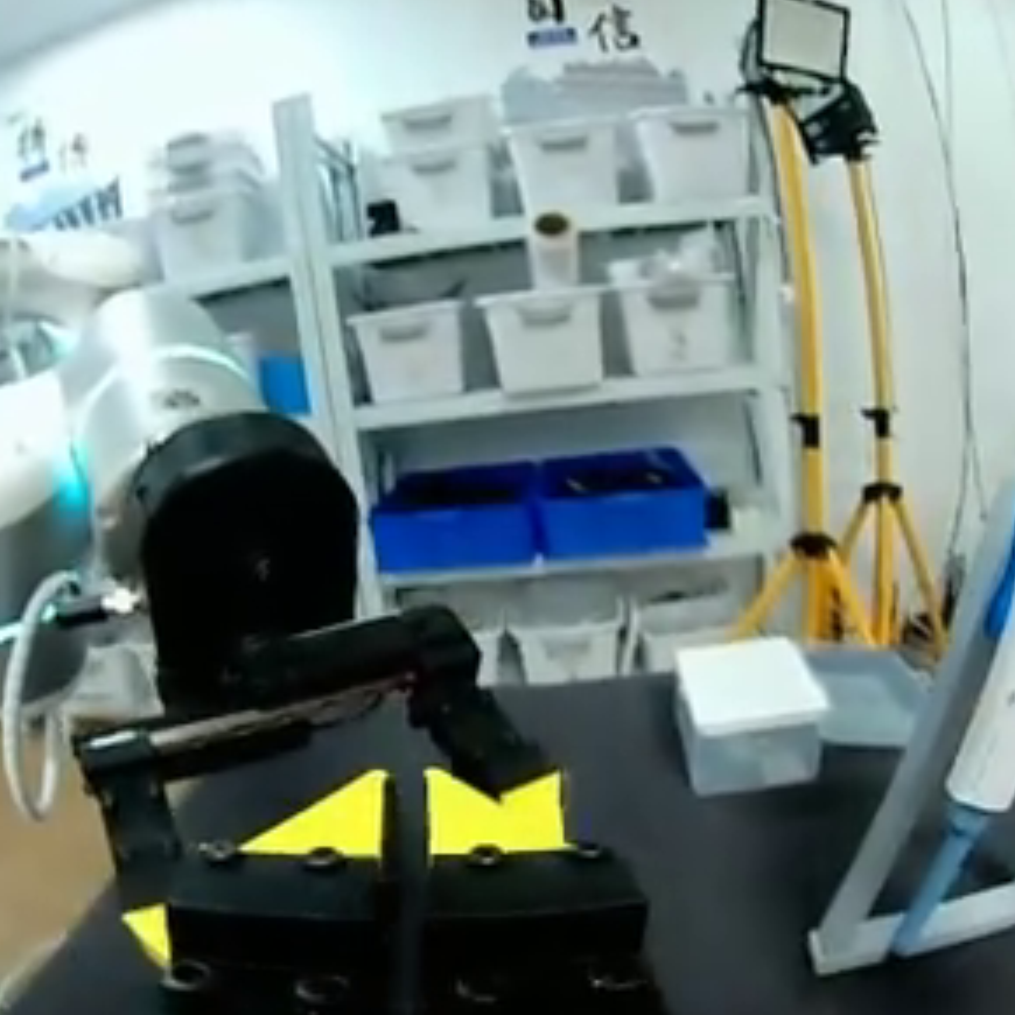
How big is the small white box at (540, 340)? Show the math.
Physical size ≈ 24.6 cm
Edges: (495, 344), (599, 336)
Size in pixels = √((599 − 495)² + (344 − 336)²) = 104 px
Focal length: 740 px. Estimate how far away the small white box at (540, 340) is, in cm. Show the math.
Depth = focal length × physical size / size in pixels = 740 × 24.6 / 104 = 175.0 cm
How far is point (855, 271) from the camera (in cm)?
193.6
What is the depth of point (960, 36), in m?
1.65
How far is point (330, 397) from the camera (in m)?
1.87
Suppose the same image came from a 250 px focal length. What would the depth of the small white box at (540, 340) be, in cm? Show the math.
Depth = focal length × physical size / size in pixels = 250 × 24.6 / 104 = 59.1 cm
